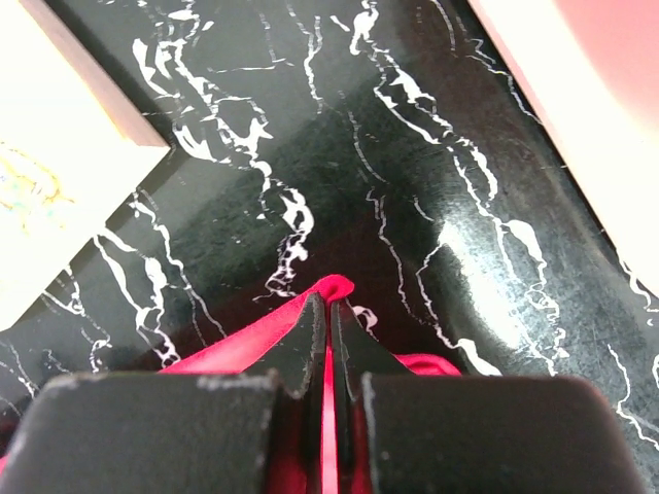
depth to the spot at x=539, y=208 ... 8.2 inches
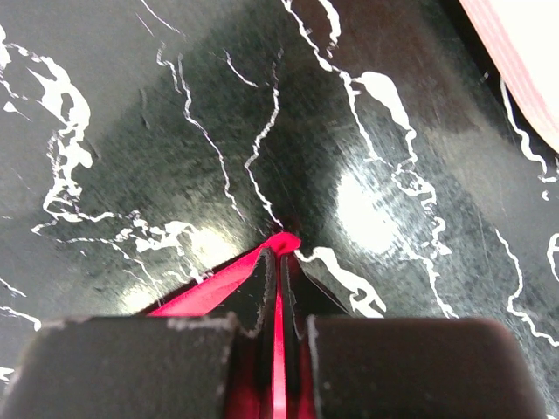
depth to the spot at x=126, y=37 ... 4.9 inches
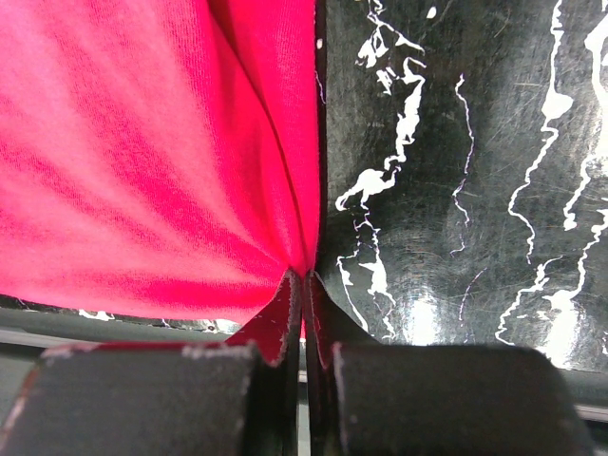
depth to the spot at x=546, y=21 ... 3.7 inches
